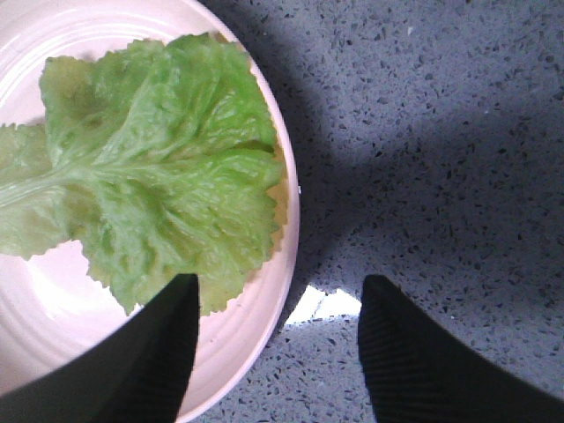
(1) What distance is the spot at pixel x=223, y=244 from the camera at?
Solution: ~7.1 inches
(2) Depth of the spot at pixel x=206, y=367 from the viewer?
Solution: ~7.4 inches
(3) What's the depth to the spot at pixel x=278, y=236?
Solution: ~6.9 inches
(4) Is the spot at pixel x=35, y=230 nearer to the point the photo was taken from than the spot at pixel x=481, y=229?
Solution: no
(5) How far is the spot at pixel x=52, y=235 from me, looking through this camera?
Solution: ~8.4 inches
